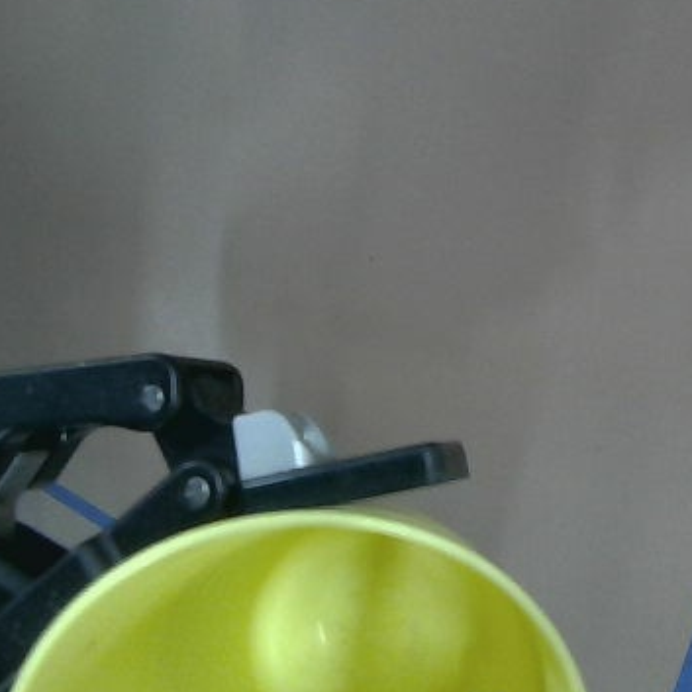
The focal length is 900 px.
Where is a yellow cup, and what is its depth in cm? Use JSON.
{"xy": [293, 622], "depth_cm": 20.3}
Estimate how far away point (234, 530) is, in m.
0.16
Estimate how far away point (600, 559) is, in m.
0.32
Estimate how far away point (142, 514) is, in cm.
17.0
